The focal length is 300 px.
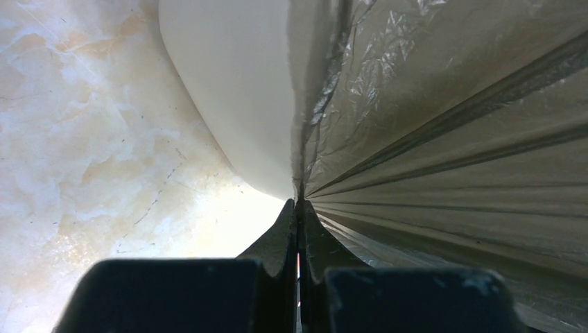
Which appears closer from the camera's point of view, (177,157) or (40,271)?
(40,271)

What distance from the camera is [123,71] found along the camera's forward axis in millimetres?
176

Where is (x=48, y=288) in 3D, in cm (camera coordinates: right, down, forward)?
(-13.8, 6.7, 16.3)

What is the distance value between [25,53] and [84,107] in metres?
0.033

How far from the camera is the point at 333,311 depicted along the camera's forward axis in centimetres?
3.1

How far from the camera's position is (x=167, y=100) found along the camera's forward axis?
0.196 metres

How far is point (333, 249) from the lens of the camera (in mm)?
85

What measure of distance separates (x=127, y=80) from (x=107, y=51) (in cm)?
1.8

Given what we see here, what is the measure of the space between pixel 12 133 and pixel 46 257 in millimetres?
67

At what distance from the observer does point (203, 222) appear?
0.740 ft

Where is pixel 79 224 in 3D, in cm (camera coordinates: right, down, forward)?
(-12.6, 3.3, 16.9)

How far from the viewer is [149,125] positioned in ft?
0.623

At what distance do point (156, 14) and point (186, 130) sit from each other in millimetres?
73

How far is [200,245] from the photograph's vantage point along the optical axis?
226mm

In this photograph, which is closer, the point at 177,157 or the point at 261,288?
the point at 261,288

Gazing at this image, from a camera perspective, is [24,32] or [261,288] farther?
[24,32]

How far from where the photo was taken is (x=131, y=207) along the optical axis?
0.188m
